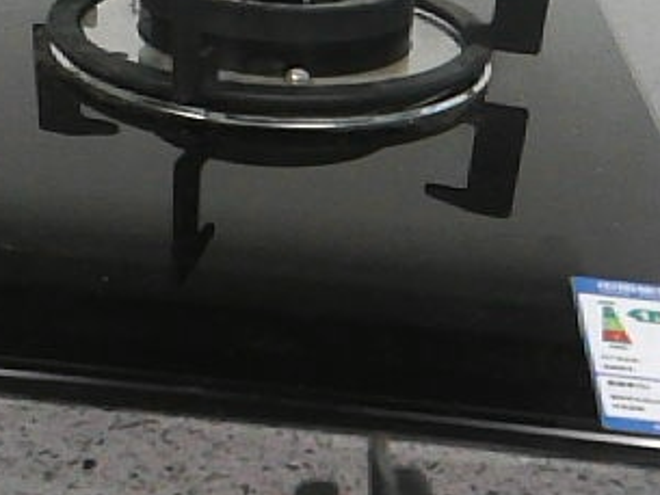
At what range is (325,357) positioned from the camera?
0.243 m

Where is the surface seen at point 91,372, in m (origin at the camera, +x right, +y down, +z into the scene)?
(-0.052, 0.027, 0.232)

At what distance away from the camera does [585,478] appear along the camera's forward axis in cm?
22.1

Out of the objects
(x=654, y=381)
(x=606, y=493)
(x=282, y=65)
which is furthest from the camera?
(x=282, y=65)

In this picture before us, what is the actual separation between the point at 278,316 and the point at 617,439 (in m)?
0.084

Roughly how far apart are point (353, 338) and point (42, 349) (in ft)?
0.233

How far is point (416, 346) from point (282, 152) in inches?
4.56

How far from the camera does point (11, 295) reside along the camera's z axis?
0.256m

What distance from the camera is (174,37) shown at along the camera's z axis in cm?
36.8

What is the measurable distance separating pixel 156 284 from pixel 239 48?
14.2 cm

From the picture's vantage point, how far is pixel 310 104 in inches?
14.16

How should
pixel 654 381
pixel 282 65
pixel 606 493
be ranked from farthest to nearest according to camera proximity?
pixel 282 65
pixel 654 381
pixel 606 493

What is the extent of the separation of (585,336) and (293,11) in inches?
6.90

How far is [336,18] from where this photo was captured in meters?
0.383

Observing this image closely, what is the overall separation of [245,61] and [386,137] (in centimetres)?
6.0

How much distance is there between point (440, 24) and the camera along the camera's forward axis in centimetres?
45.2

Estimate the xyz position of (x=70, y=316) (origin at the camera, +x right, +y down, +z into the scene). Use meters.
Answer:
(-0.061, 0.016, 0.250)

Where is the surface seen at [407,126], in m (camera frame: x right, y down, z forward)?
(0.027, -0.042, 0.373)

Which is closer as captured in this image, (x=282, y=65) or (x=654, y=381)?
(x=654, y=381)

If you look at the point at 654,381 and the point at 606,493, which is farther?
the point at 654,381

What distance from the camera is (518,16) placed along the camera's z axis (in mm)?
410

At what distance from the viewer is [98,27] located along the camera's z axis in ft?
1.378
